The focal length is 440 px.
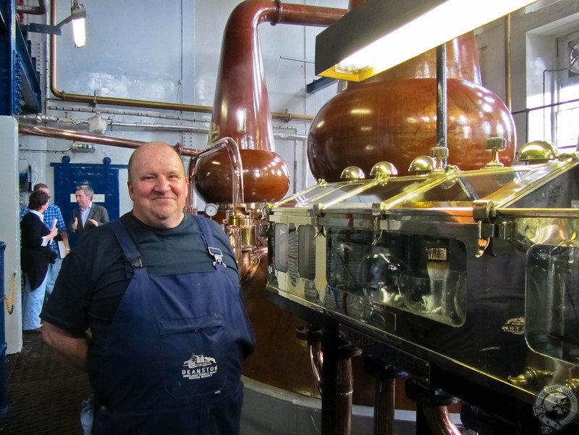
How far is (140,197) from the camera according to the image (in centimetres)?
127

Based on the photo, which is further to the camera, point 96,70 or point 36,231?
point 96,70

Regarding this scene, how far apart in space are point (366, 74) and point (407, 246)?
0.73 m

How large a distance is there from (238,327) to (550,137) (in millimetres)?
5987

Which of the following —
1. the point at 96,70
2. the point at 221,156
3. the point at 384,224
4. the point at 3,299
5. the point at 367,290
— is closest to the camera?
the point at 384,224

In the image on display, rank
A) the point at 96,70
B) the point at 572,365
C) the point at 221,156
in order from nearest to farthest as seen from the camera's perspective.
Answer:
1. the point at 572,365
2. the point at 221,156
3. the point at 96,70

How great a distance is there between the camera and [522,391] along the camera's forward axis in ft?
2.78

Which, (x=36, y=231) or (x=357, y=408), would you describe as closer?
(x=357, y=408)

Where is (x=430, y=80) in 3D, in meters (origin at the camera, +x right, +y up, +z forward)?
(0.72, 0.70, 2.24)

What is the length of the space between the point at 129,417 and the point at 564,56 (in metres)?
6.63

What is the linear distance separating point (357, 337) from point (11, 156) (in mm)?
2972

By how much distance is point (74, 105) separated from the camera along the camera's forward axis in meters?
6.08

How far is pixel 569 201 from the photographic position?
109cm

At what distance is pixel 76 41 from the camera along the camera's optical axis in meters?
4.41

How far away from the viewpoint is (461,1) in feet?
3.74

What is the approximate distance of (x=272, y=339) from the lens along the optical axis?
8.74 feet

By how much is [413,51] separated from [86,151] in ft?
18.6

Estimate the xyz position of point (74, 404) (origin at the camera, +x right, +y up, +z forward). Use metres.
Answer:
(-1.37, -1.19, 2.78)

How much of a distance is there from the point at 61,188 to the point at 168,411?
18.3ft

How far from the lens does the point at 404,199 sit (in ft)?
4.17

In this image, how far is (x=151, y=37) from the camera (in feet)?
21.7

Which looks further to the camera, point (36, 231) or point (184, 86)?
point (184, 86)

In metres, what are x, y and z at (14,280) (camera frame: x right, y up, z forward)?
(-2.02, -0.47, 3.21)
